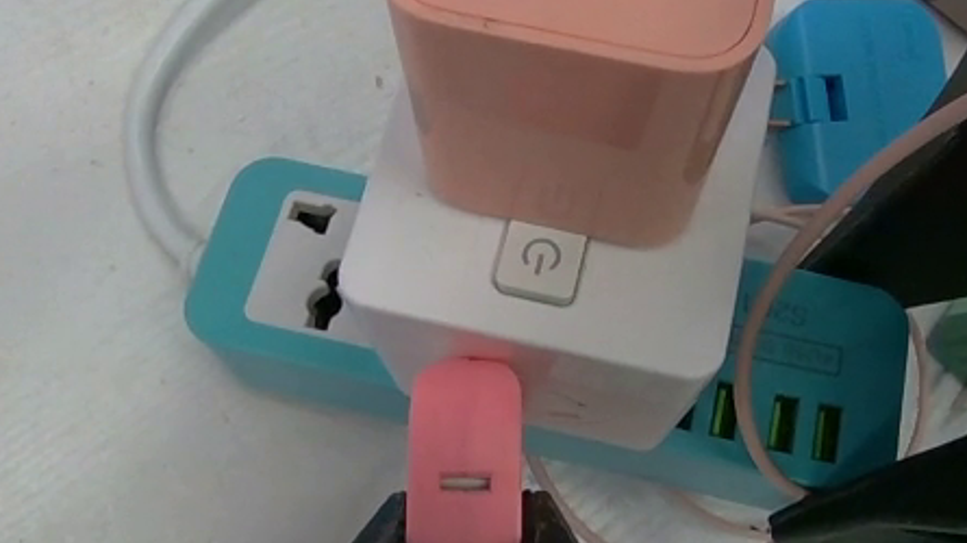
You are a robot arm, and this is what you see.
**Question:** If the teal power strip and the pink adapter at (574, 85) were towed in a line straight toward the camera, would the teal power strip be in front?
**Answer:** no

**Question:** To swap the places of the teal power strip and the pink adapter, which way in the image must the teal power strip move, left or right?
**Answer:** left

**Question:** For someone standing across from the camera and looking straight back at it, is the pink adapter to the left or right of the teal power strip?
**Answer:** right

